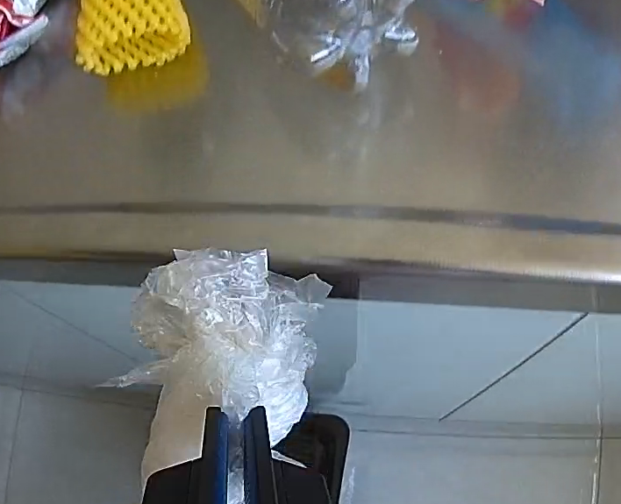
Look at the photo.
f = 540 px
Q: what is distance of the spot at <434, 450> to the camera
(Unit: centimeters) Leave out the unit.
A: 89.1
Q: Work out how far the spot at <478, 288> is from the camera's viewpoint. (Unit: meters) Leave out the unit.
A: 0.192
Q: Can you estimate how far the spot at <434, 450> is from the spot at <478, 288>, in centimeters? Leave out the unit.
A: 79.1
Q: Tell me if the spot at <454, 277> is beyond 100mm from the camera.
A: yes
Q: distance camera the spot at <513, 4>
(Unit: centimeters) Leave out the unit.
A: 23.2
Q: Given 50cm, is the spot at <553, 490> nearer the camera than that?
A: no
